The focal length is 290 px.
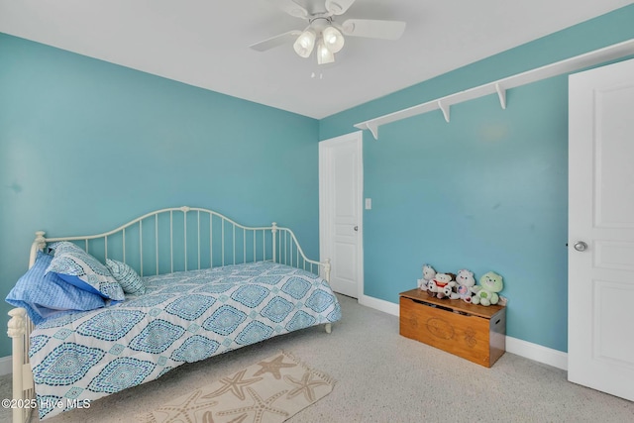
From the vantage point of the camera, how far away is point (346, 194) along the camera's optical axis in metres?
3.72

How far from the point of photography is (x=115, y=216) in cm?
244

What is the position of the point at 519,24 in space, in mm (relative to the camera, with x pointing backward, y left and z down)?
(-1921, -1348, -1246)

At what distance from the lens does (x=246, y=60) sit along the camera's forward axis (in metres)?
2.38

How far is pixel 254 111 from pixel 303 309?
2253 millimetres

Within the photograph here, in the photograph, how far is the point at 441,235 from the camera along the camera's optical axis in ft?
8.86

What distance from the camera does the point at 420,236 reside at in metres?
2.86

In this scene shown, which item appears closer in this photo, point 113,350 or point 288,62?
point 113,350

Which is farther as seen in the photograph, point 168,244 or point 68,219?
point 168,244

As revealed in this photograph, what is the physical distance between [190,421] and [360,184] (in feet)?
8.65

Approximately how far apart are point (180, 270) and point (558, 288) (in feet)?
10.3

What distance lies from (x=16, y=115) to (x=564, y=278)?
405 centimetres

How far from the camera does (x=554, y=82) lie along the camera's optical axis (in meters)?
2.04

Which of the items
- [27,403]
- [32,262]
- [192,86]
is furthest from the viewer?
[192,86]

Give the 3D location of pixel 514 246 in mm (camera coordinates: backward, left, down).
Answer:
(-2252, -1542, 270)

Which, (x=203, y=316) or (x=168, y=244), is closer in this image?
(x=203, y=316)

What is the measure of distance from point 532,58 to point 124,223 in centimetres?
349

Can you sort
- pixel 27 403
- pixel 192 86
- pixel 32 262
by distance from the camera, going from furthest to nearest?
pixel 192 86, pixel 32 262, pixel 27 403

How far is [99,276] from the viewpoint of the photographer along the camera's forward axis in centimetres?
174

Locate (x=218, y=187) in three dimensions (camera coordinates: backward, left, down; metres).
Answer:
(-3.05, 1.04, -0.25)

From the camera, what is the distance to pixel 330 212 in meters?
3.93

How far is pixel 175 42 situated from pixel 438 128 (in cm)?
230

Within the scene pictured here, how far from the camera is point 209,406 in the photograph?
1.65 m
